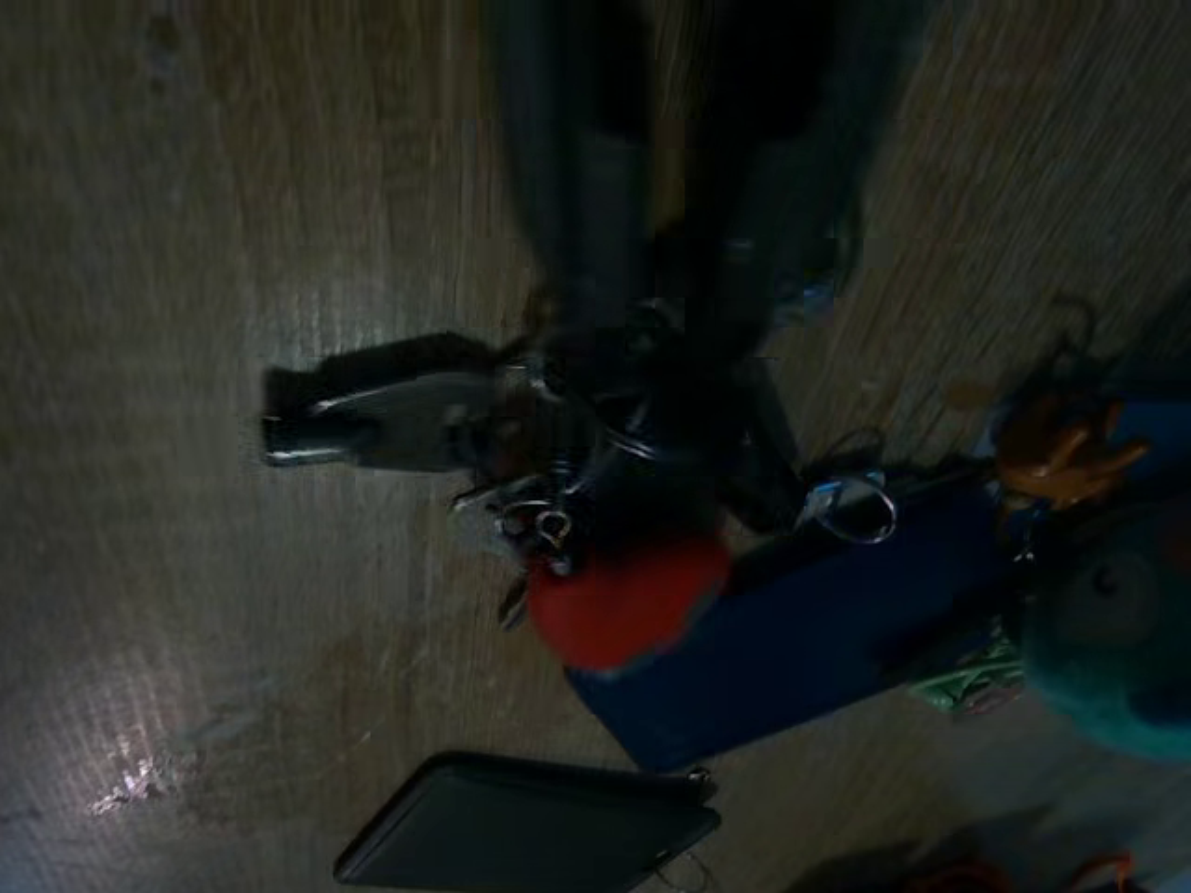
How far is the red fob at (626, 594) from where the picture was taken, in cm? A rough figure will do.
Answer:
14 centimeters
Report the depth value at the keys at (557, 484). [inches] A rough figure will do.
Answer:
5 inches
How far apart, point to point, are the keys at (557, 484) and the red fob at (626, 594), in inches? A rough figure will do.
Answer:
1 inch
